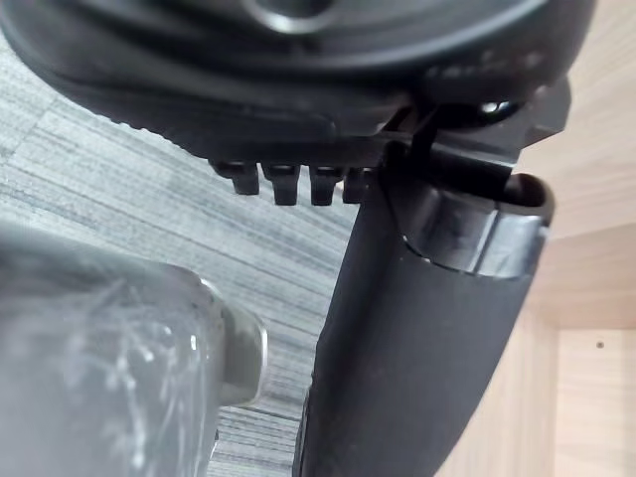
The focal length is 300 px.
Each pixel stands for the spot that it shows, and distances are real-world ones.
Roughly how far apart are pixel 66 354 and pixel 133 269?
2.32 inches

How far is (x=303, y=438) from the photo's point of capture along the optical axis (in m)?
0.072

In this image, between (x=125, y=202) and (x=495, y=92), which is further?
(x=125, y=202)

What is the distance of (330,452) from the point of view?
6.3 centimetres

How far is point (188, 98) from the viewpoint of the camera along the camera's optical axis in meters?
0.046

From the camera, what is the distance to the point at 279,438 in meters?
0.421

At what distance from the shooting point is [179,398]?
7.5cm

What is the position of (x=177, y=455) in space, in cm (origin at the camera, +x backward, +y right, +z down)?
(-7.0, -3.6, 4.7)

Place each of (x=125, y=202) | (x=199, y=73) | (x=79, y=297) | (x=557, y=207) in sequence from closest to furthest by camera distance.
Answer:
(x=199, y=73) < (x=79, y=297) < (x=557, y=207) < (x=125, y=202)

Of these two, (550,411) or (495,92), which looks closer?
(495,92)

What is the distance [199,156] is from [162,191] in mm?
390

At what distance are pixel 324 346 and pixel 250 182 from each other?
0.097 m

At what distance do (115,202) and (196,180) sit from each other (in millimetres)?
104

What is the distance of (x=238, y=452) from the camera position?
0.395m

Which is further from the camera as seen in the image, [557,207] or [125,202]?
[125,202]

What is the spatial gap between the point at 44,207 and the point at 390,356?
0.467 meters

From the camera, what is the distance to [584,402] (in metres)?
0.552

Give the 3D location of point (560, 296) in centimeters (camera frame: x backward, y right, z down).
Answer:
(-49.7, 38.3, 7.1)

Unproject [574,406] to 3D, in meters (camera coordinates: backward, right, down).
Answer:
(-0.562, 0.463, 0.289)

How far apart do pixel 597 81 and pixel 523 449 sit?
58.4 cm

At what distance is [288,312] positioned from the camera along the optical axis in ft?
1.512

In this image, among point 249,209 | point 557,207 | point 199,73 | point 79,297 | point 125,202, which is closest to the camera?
point 199,73

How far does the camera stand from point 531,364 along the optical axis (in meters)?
0.577
